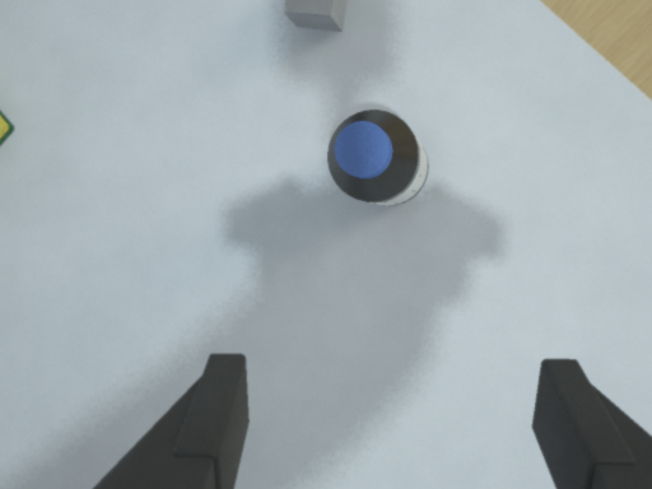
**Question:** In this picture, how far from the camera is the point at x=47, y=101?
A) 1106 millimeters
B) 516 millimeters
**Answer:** B

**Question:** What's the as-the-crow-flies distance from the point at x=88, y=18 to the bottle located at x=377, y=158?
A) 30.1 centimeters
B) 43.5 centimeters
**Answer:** A

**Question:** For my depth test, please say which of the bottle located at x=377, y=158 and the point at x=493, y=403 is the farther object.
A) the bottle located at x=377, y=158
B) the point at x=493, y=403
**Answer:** B

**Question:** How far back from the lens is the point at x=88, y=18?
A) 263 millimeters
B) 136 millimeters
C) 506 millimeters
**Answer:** C

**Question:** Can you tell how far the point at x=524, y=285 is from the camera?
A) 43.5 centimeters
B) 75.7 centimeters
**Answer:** A

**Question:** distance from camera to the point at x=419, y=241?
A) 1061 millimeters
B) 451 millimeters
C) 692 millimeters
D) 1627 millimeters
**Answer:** B

